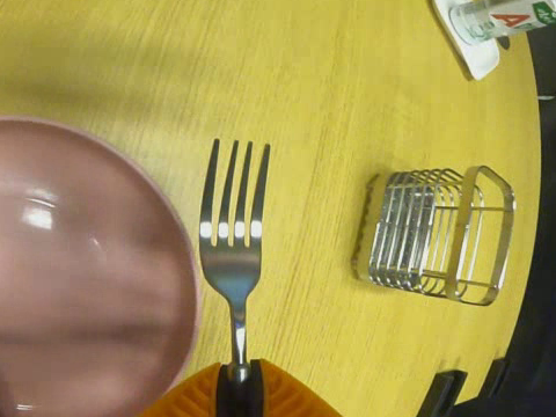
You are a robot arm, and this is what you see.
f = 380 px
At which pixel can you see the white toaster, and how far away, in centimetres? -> I'd need a view that shows the white toaster, and this one doesn't.
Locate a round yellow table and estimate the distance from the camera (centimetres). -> (x=96, y=42), 21 centimetres
